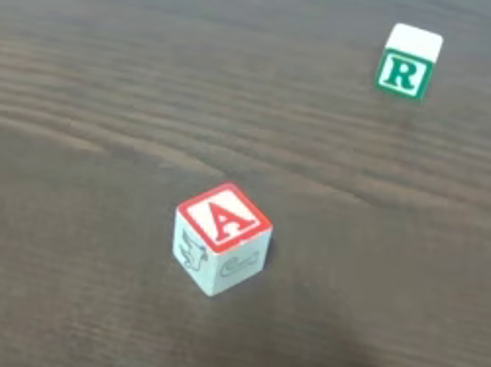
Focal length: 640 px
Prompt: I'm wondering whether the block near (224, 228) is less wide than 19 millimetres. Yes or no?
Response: no

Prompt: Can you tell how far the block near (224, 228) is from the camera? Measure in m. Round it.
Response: about 0.26 metres

